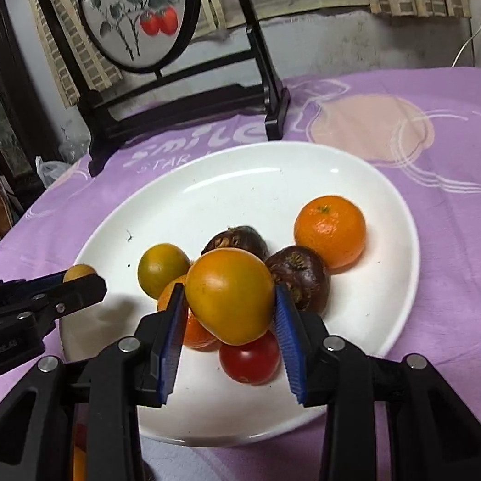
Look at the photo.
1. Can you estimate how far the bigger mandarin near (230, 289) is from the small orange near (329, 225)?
78 mm
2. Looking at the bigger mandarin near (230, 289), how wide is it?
35 mm
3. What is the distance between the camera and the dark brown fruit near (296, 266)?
141 mm
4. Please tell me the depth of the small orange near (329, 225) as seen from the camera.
153 mm
